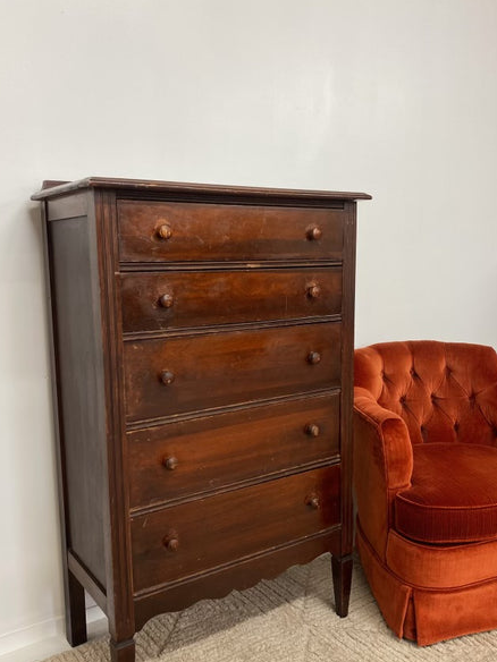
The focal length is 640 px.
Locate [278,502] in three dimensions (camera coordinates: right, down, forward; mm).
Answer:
(94, 540, 1992)

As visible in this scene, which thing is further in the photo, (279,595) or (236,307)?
(279,595)

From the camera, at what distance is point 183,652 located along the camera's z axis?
2.04 meters

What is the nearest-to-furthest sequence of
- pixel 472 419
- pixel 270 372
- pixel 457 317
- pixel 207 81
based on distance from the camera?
pixel 270 372, pixel 207 81, pixel 472 419, pixel 457 317

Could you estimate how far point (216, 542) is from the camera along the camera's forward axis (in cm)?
188

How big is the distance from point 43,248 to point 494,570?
1767 millimetres

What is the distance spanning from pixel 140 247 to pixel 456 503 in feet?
4.09

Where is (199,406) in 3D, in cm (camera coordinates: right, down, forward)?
(-14, 21, 180)

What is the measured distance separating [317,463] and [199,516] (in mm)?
449

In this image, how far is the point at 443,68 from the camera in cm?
294

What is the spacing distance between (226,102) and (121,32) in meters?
0.43

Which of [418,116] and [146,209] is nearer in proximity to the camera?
[146,209]

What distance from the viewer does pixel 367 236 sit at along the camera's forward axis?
2.80 meters

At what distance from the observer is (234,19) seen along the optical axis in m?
2.31

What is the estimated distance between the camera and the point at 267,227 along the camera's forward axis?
73.3 inches

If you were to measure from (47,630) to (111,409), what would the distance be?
0.97m

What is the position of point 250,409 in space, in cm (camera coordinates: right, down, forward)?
(1, 23, 189)

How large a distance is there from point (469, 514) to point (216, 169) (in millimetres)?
1457

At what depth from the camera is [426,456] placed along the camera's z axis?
2435 millimetres

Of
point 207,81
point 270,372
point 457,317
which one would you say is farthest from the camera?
point 457,317

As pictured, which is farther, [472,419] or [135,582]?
[472,419]

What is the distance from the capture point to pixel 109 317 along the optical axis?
1619 mm

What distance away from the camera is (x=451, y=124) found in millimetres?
3020
